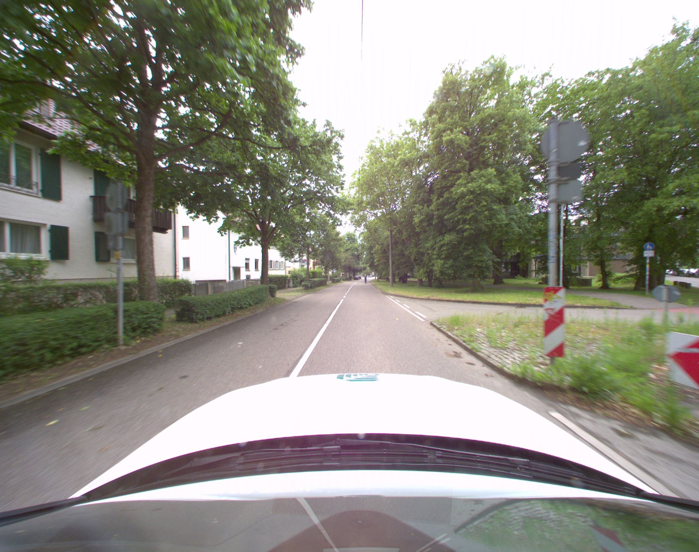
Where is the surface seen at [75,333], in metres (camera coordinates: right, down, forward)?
(-4.74, 0.99, 4.45)

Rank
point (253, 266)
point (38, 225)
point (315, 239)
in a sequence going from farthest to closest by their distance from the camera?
point (253, 266)
point (315, 239)
point (38, 225)

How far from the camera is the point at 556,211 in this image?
69.0 feet

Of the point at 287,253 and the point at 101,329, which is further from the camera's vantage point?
the point at 287,253

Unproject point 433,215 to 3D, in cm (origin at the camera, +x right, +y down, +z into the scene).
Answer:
(604, -445, 1994)

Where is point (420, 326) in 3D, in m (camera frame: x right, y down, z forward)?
(1.96, 1.51, 7.70)

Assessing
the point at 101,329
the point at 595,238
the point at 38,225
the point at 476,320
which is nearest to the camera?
the point at 101,329

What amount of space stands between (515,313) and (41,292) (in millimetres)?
15568

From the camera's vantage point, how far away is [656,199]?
13.0 meters

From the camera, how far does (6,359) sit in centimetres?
357

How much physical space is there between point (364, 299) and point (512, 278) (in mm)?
33157

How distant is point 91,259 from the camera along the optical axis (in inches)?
463

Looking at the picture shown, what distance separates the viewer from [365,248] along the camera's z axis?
6811 cm

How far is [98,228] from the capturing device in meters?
12.1

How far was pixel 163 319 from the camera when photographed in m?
6.43

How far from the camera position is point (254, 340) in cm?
639

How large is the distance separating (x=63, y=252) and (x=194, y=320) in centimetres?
779

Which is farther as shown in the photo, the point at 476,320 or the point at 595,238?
the point at 595,238

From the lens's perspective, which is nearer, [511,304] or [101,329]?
[101,329]

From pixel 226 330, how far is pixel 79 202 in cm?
1005

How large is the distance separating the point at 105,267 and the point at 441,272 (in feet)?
62.7

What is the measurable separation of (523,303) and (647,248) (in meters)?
8.10

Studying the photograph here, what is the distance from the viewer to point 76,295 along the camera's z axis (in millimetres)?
8628
